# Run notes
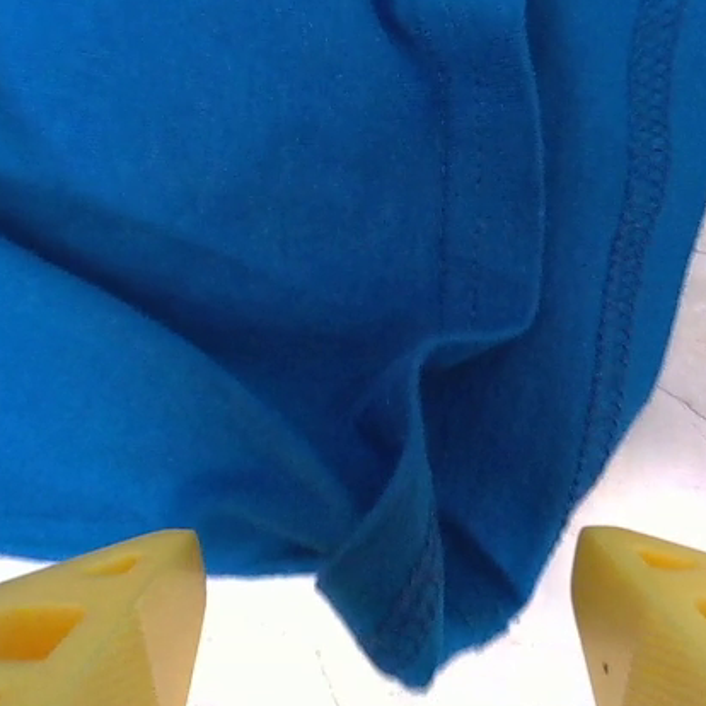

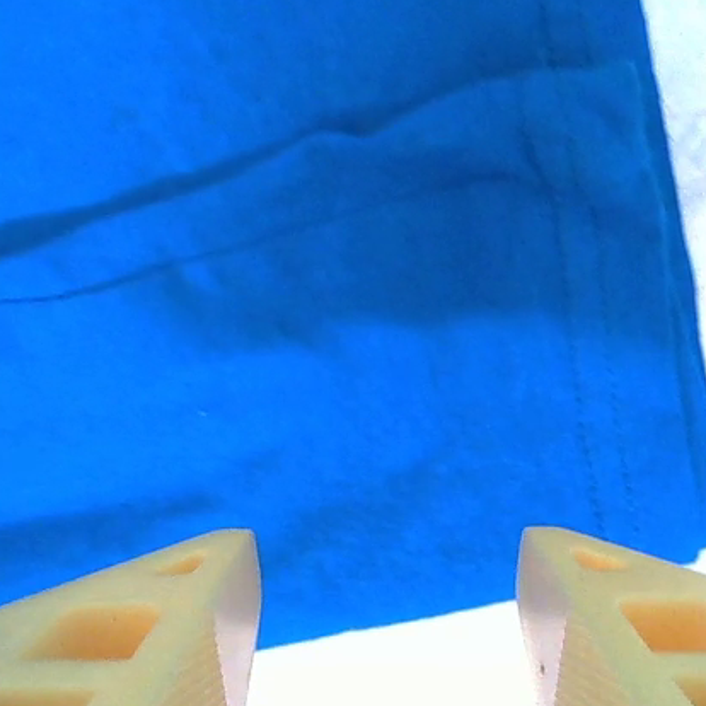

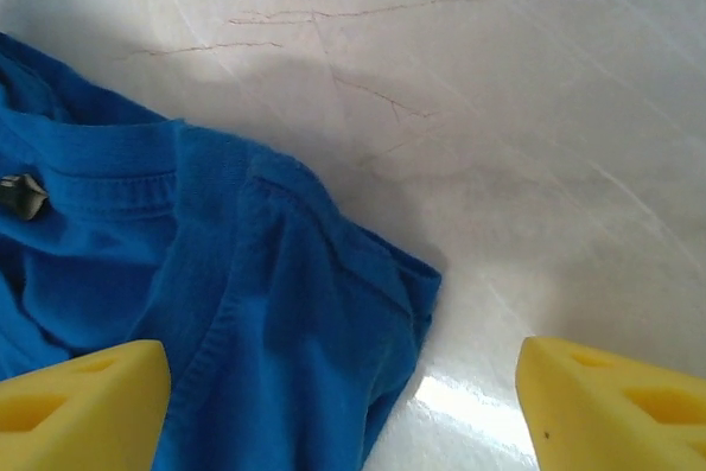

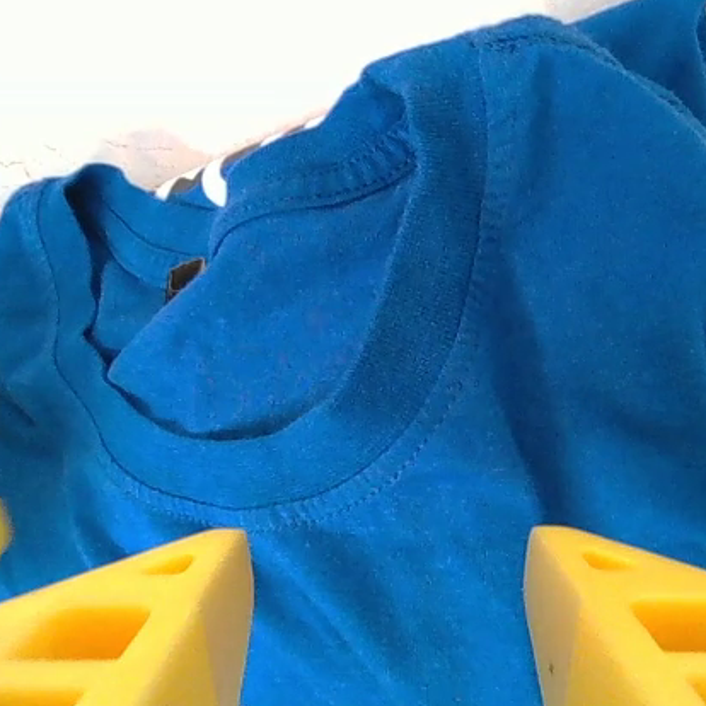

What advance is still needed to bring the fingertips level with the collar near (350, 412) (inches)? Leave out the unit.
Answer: 1.5
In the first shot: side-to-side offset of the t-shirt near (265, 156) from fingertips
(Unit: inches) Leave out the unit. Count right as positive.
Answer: -0.8
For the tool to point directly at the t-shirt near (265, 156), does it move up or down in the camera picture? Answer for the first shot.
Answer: up
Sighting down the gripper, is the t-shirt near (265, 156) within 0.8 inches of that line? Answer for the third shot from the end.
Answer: No
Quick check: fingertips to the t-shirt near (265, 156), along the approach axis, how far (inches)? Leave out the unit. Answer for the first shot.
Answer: 1.8
